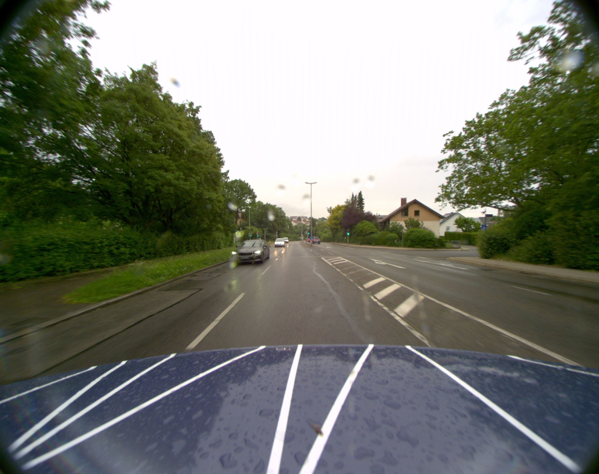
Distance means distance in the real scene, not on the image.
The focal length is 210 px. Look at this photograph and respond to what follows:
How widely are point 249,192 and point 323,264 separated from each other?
6702 centimetres

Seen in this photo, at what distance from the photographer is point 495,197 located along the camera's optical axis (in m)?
18.6

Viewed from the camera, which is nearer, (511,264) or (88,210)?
(88,210)

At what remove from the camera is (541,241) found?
10703mm

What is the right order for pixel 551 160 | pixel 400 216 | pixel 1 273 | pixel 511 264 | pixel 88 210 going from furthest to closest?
1. pixel 400 216
2. pixel 551 160
3. pixel 511 264
4. pixel 88 210
5. pixel 1 273

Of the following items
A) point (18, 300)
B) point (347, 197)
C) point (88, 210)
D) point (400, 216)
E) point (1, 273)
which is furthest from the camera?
point (347, 197)

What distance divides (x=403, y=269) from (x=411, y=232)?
24368 mm

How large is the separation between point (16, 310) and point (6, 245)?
9.73ft

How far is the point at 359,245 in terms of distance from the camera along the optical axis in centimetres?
3633

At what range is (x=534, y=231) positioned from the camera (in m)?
12.0

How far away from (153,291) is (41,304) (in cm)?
235

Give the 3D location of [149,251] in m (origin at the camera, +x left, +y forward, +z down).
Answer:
(9.05, 12.62, 0.73)

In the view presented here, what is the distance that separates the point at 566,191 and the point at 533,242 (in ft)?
8.74

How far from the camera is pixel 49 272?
713 cm

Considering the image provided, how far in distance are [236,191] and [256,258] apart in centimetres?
6740

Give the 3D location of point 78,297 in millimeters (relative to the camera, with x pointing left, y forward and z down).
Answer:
(5796, 5478, 1514)

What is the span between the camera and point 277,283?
7608mm

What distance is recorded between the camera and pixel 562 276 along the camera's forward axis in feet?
26.8

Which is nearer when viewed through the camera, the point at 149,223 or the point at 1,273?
the point at 1,273

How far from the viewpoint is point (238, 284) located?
7.73 metres

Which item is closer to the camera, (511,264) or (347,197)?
(511,264)

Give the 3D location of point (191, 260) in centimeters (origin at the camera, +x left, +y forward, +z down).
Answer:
(602, 1156, 118)

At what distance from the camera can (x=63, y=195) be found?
11.6 meters
